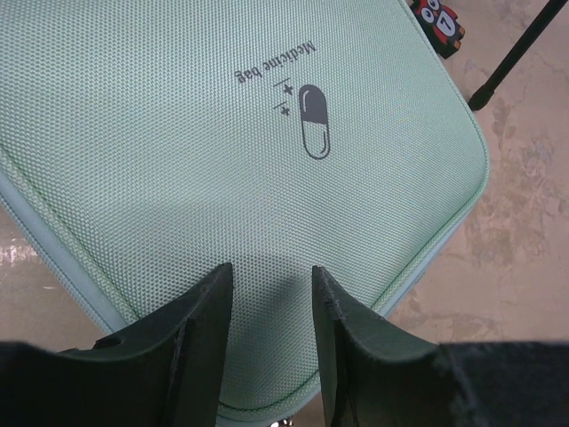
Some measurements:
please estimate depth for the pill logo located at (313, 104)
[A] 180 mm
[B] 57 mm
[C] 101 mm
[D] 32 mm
A

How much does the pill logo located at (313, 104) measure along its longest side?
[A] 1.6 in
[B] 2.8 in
A

